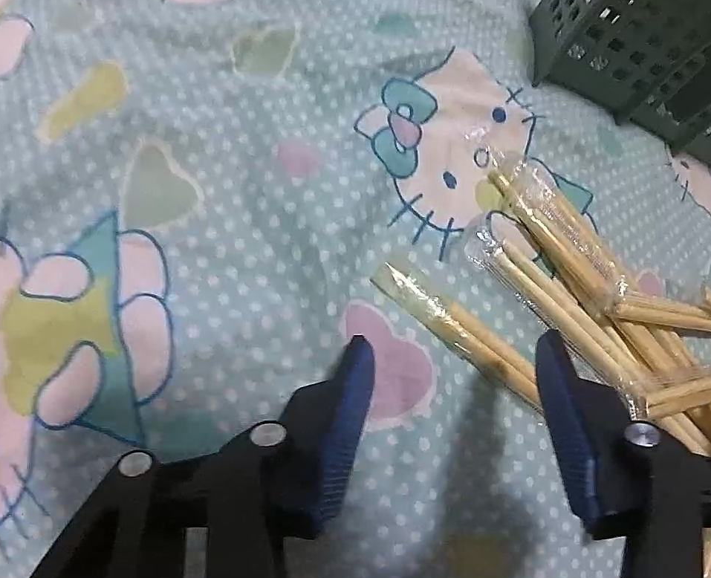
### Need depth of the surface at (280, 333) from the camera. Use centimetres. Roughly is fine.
13cm.

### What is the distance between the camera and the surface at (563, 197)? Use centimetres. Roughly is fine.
17cm.

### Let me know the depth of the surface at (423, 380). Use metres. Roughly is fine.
0.14m.

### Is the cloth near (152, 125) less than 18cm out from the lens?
Yes.

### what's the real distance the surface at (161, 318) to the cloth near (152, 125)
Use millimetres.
67mm.

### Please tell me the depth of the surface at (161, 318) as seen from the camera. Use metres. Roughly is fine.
0.12m.

